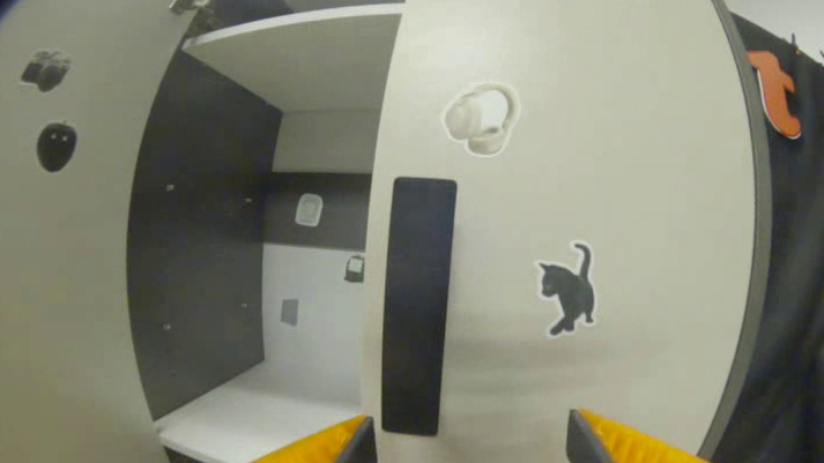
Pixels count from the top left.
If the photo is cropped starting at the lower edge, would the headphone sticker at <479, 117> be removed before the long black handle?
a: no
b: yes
a
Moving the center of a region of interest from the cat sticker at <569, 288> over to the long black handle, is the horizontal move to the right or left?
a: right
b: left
b
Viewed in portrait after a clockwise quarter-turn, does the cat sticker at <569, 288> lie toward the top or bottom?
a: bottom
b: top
a
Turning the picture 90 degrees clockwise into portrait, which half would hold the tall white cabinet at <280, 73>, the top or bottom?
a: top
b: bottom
a
